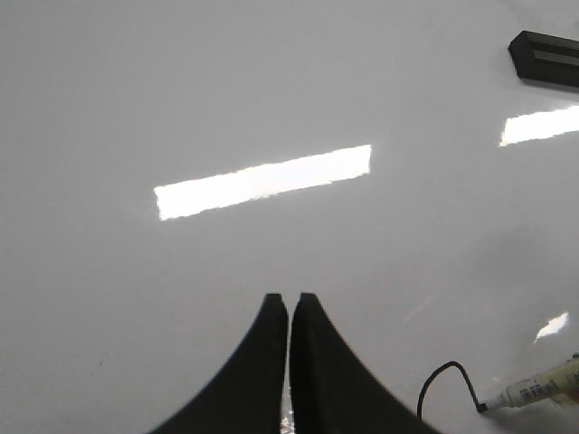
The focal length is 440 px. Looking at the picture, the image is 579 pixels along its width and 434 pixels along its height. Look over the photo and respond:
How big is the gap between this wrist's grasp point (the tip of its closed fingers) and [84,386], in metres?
0.221

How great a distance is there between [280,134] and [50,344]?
9.53 inches

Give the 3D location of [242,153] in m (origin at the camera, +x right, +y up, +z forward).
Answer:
(-0.041, 0.040, 0.389)

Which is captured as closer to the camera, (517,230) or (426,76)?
(517,230)

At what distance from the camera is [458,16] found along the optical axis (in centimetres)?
56.5

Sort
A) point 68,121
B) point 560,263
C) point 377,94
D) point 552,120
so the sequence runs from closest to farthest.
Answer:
point 68,121 → point 560,263 → point 377,94 → point 552,120

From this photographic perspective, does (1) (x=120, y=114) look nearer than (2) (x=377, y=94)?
Yes

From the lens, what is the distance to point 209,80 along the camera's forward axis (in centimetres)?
42.4

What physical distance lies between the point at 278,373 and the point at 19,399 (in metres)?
0.263

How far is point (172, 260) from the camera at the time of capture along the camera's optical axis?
326 millimetres

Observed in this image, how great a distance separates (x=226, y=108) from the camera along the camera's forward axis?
411 millimetres

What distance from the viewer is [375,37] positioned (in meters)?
0.510

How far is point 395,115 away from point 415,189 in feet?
0.291

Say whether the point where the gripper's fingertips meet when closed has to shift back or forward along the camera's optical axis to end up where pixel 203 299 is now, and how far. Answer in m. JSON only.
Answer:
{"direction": "forward", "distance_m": 0.201}

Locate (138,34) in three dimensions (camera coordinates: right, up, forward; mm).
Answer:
(-146, 158, 433)

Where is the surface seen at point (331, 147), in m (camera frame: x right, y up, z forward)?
(0.039, 0.048, 0.414)

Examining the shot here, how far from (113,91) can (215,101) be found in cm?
8.8

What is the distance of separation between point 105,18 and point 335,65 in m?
0.231

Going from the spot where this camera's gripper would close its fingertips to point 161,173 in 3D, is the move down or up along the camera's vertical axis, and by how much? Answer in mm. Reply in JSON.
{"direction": "up", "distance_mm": 54}

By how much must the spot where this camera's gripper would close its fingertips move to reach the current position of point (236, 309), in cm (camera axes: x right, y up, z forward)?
(-3.8, -4.6, 20.3)

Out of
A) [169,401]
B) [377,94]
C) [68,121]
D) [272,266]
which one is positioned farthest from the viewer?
[377,94]

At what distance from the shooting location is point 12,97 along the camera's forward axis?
368 millimetres

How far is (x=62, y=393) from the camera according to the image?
0.273m

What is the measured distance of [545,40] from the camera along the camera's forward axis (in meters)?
0.538

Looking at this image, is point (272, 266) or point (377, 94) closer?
point (272, 266)

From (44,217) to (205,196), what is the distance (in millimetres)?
115

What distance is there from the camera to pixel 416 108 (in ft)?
1.525
